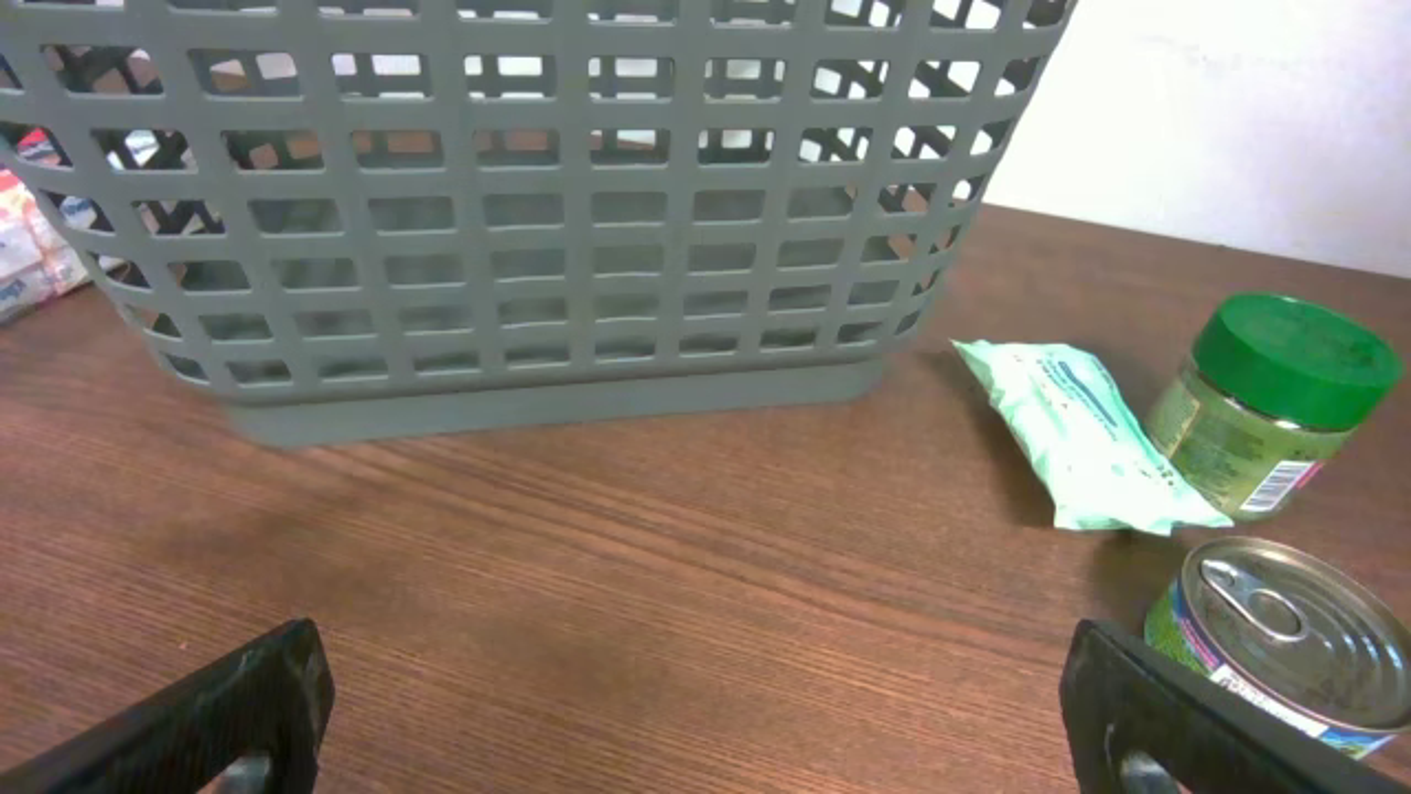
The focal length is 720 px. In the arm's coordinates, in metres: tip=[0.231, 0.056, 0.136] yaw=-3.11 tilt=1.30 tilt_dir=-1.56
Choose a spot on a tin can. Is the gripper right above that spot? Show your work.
Tin can: pixel (1266, 620)
Where the gripper would land: below the image
Gap right in the image: about 0.207 m
Gap up in the image: about 0.092 m
Image right, in the arm's axes = (cos(yaw), sin(yaw)) = (cos(-3.11), sin(-3.11)) = (-1.000, -0.032)
Image up, in the arm's axes = (-sin(yaw), cos(yaw)) = (0.032, -1.000)
Move = gap right * image right + gap up * image up = 0.207 * (-1.000, -0.032) + 0.092 * (0.032, -1.000) = (-0.204, -0.099) m
Goal = tip + move = (0.231, 0.056) + (-0.204, -0.099) = (0.027, -0.043) m
Distance to move = sqrt((-0.204)^2 + (-0.099)^2) = 0.227 m
Lined up (within 0.02 m)? 0.227 >= 0.02, so no
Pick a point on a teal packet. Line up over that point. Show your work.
Teal packet: pixel (1118, 488)
Where the gripper would land: below the image
Gap right in the image: about 0.185 m
Gap up in the image: about 0.156 m
Image right, in the arm's axes = (cos(yaw), sin(yaw)) = (cos(-3.11), sin(-3.11)) = (-1.000, -0.032)
Image up, in the arm's axes = (-sin(yaw), cos(yaw)) = (0.032, -1.000)
Move = gap right * image right + gap up * image up = 0.185 * (-1.000, -0.032) + 0.156 * (0.032, -1.000) = (-0.180, -0.162) m
Goal = tip + move = (0.231, 0.056) + (-0.180, -0.162) = (0.051, -0.106) m
Distance to move = sqrt((-0.180)^2 + (-0.162)^2) = 0.242 m
Already lined up (within 0.02 m)? 0.242 >= 0.02, so no
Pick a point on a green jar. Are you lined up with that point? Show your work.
Green jar: pixel (1290, 371)
Where the gripper would land: below the image
Gap right in the image: about 0.237 m
Gap up in the image: about 0.171 m
Image right, in the arm's axes = (cos(yaw), sin(yaw)) = (cos(-3.11), sin(-3.11)) = (-1.000, -0.032)
Image up, in the arm's axes = (-sin(yaw), cos(yaw)) = (0.032, -1.000)
Move = gap right * image right + gap up * image up = 0.237 * (-1.000, -0.032) + 0.171 * (0.032, -1.000) = (-0.232, -0.179) m
Goal = tip + move = (0.231, 0.056) + (-0.232, -0.179) = (-0.001, -0.123) m
Distance to move = sqrt((-0.232)^2 + (-0.179)^2) = 0.293 m
Lined up (within 0.02 m)? 0.293 >= 0.02, so no
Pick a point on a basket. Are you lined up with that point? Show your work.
Basket: pixel (629, 279)
Where the gripper would land: below the image
Gap right in the image: about -0.024 m
Gap up in the image: about 0.191 m
Image right, in the arm's axes = (cos(yaw), sin(yaw)) = (cos(-3.11), sin(-3.11)) = (-1.000, -0.032)
Image up, in the arm's axes = (-sin(yaw), cos(yaw)) = (0.032, -1.000)
Move = gap right * image right + gap up * image up = -0.024 * (-1.000, -0.032) + 0.191 * (0.032, -1.000) = (0.030, -0.190) m
Goal = tip + move = (0.231, 0.056) + (0.030, -0.190) = (0.261, -0.134) m
Distance to move = sqrt(0.030^2 + (-0.190)^2) = 0.192 m
Lined up (within 0.02 m)? 0.192 >= 0.02, so no
